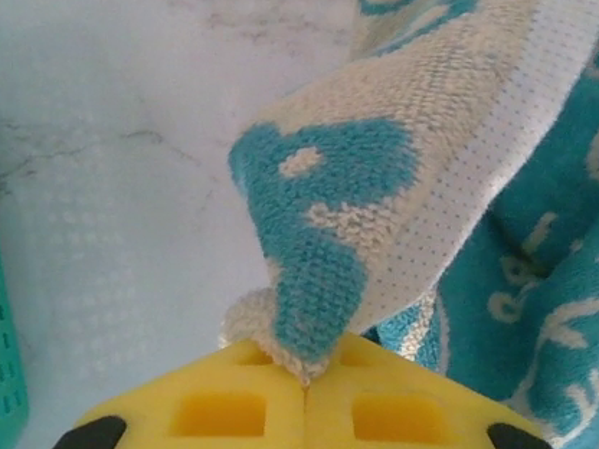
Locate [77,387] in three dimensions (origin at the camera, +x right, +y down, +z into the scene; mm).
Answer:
(-89, 65, 230)

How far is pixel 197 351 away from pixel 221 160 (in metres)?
0.079

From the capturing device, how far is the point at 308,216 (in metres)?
0.085

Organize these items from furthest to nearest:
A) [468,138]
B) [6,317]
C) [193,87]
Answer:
[193,87]
[6,317]
[468,138]

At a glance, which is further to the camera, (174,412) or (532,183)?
(532,183)

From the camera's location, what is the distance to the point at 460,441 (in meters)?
0.064

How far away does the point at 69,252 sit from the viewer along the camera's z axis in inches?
9.23

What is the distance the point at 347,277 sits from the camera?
82mm

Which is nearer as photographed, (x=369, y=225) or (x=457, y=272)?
(x=369, y=225)

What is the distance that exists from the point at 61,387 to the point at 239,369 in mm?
180

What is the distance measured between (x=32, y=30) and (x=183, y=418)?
0.229m

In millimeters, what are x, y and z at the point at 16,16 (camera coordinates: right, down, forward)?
(-126, -93, 244)

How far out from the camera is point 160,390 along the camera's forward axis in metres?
0.073

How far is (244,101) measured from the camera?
0.785 feet

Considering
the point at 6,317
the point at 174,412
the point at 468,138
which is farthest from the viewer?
the point at 6,317

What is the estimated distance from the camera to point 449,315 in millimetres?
183

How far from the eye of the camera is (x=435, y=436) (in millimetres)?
70

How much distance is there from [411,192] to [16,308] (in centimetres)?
20.0

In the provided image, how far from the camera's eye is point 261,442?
0.063m

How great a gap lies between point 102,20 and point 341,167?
0.199 metres

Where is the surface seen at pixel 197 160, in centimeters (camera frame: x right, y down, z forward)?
(-4.3, -2.7, 23.7)

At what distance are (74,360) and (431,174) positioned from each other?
0.624 feet
